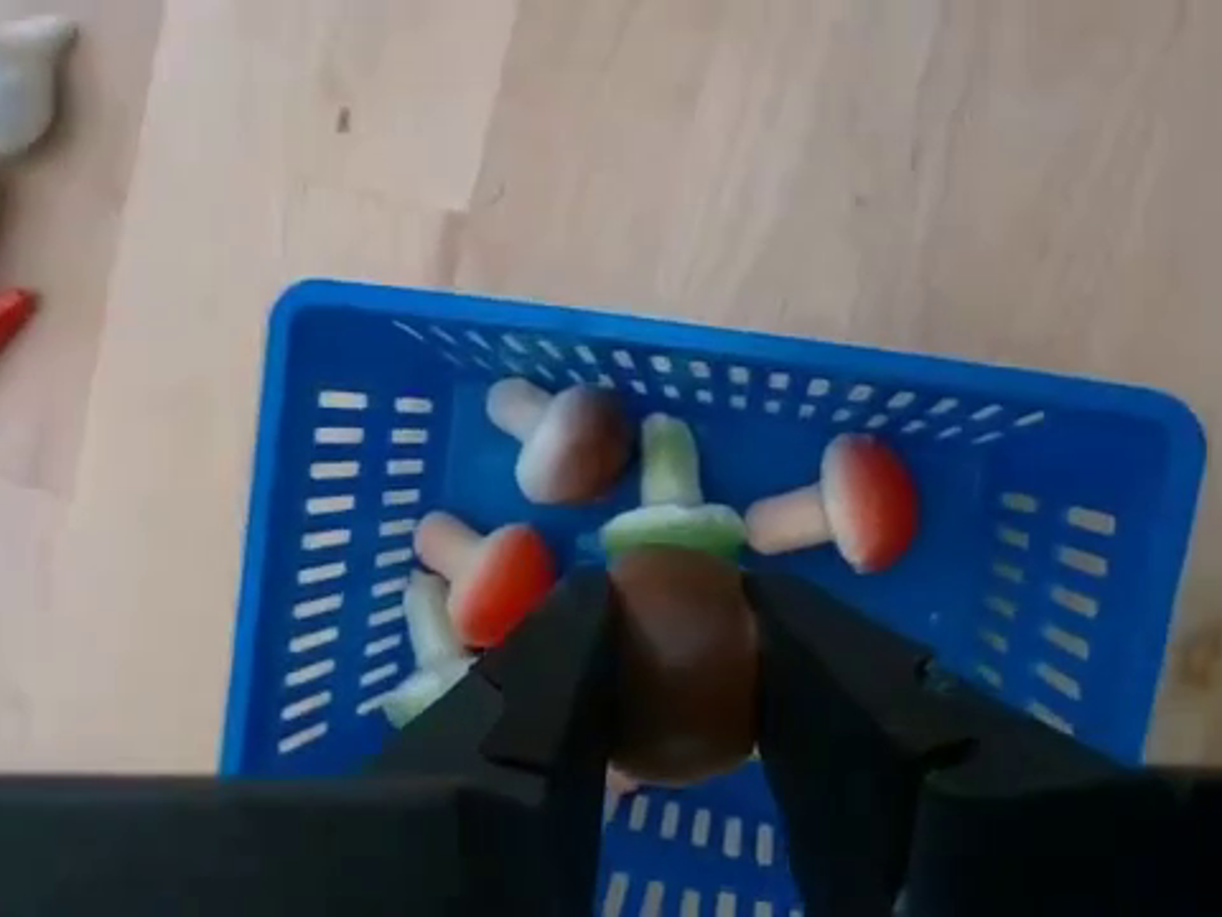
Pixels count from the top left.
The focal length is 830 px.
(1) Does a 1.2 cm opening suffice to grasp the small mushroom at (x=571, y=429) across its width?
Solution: no
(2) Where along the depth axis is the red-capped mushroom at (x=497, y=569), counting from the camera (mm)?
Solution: 172 mm from the camera.
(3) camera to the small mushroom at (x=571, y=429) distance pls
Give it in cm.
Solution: The depth is 17 cm.
